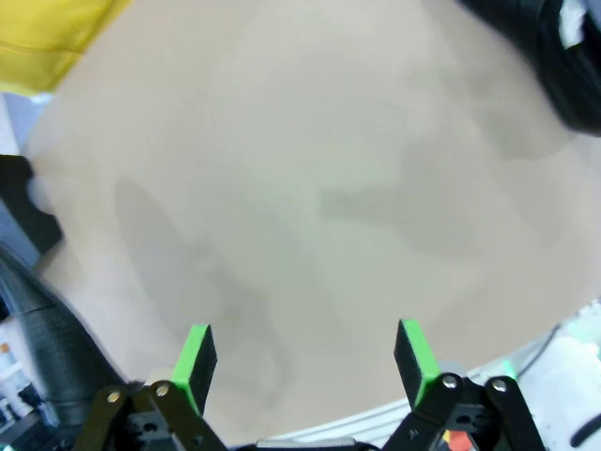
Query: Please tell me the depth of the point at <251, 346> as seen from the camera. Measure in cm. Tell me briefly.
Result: Maybe 39.5 cm.
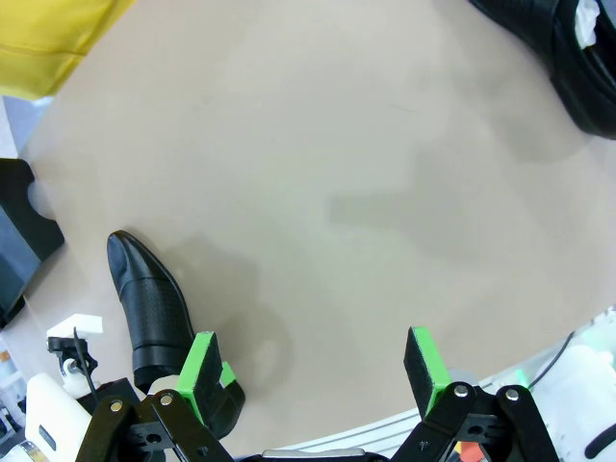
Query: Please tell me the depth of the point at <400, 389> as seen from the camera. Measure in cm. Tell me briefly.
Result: Maybe 36.2 cm.
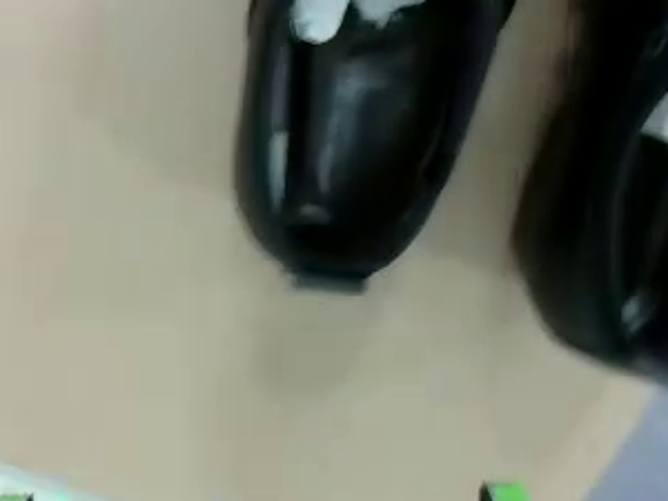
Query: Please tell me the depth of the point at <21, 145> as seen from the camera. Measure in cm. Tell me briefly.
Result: Maybe 31.8 cm.
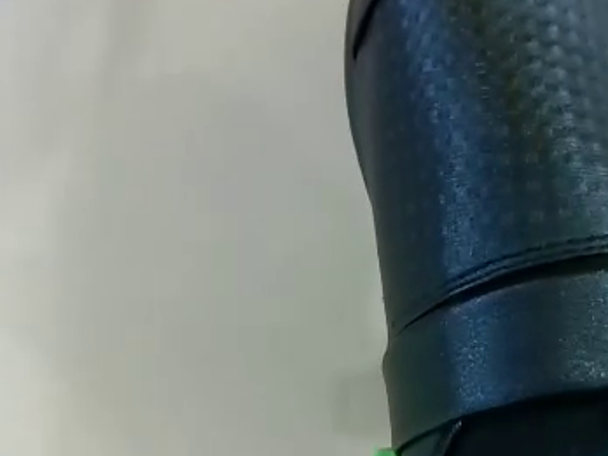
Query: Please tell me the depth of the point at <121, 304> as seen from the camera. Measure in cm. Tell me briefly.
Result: Maybe 28.8 cm.
